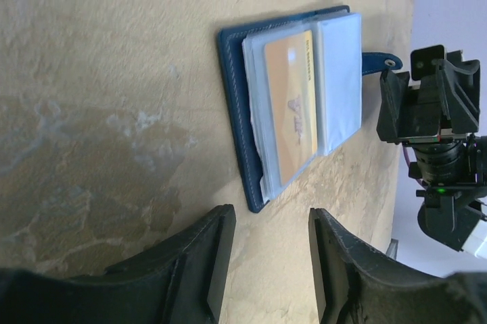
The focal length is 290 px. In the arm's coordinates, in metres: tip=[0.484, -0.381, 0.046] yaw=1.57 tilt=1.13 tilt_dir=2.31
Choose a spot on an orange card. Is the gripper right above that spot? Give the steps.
Orange card: at (293, 108)
Going straight down, the gripper lands at: (231, 201)
Offset right in the image ≈ 0.041 m
Offset up in the image ≈ 0.051 m
Image right, in the arm's axes = (cos(yaw), sin(yaw)) = (cos(1.57), sin(1.57)) = (0.001, 1.000)
Image up, in the arm's axes = (-sin(yaw), cos(yaw)) = (-1.000, 0.001)
Move = offset right · image right + offset up · image up = 0.041 · (0.001, 1.000) + 0.051 · (-1.000, 0.001) = (-0.051, 0.041) m
Goal = tip + move = (0.484, -0.381) + (-0.051, 0.041) = (0.433, -0.340) m
Length of the move = √((-0.051)² + 0.041²) = 0.065 m
Lined up (within 0.02 m)? 0.065 ≥ 0.02, so no
